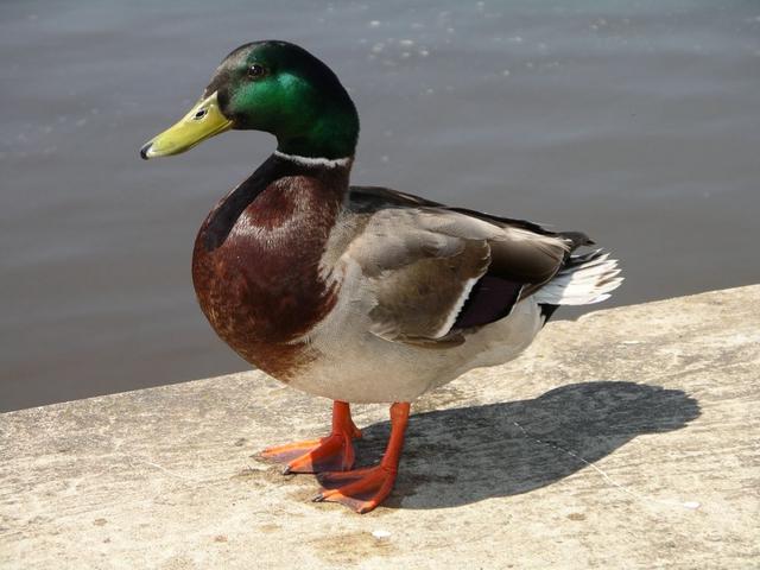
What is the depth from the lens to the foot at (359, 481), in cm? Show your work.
Opposite edges: (410, 405), (315, 500)
Actual size across the line of sight ~ 8.6 cm
Apparent size = sqrt((410 - 315)**2 + (500 - 405)**2) = 134 px
Focal length ~ 2930 px
Distance = focal length * actual size / apparent size = 2930 * 8.6 / 134 = 188.0 cm
